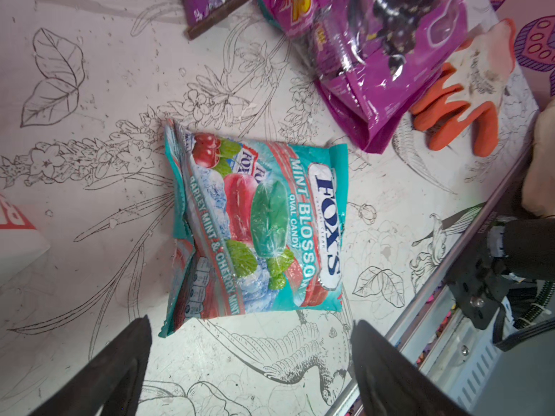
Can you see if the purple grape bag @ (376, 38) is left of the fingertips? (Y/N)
N.
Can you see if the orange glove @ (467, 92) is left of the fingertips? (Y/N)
N.
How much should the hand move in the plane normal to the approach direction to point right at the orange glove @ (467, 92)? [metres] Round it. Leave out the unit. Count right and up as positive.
[0.26, 0.06]
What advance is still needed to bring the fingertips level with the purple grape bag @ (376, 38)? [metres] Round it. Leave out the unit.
0.16
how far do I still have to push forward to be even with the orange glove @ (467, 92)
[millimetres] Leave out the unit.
246
